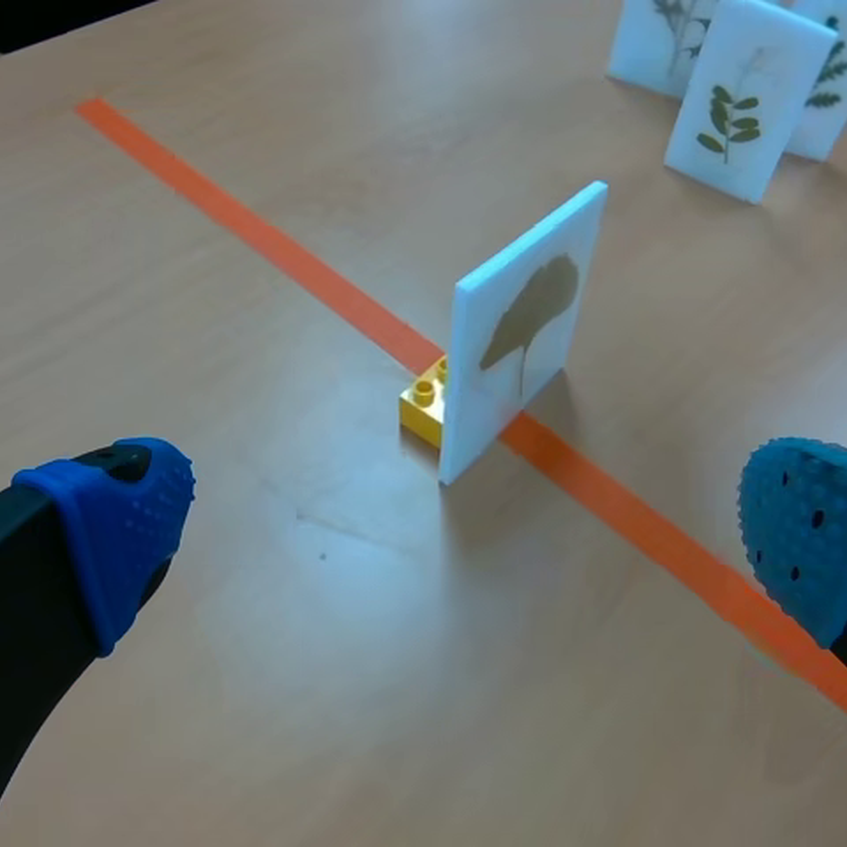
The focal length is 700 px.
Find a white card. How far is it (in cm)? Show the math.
Location: (764, 53)
Edges: (694, 75), (798, 119)
Apparent size = sqrt((798 - 694)^2 + (119 - 75)^2) = 113 px
Actual size: about 6.0 cm
Distance from the camera = focal length * actual size / apparent size = 700 * 6.0 / 113 = 37.2 cm
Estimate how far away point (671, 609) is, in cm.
26.2
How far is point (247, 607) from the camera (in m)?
0.261
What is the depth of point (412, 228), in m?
0.385
